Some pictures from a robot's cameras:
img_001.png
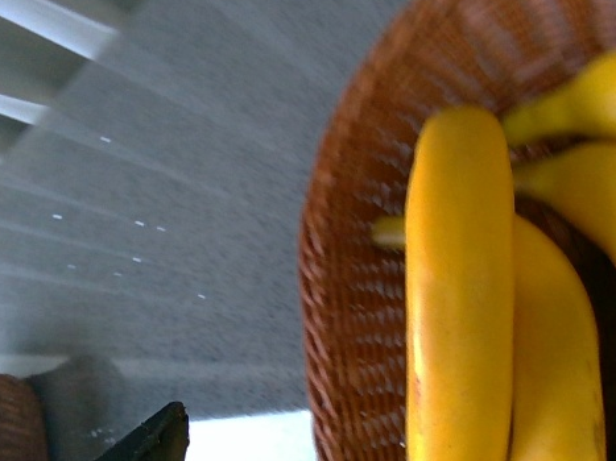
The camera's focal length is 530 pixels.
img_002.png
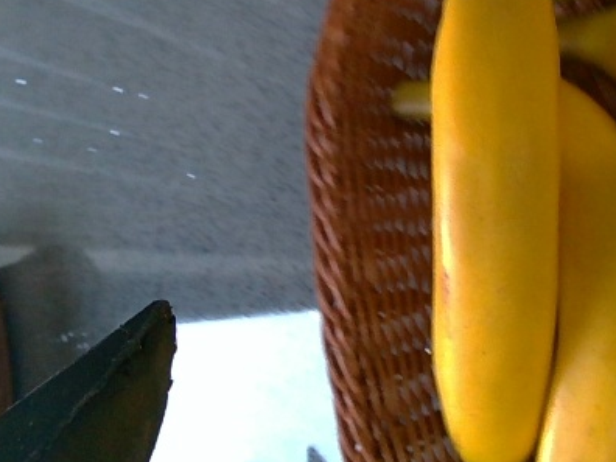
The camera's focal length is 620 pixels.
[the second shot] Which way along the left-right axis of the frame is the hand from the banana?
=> left
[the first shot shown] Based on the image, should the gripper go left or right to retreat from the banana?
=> left
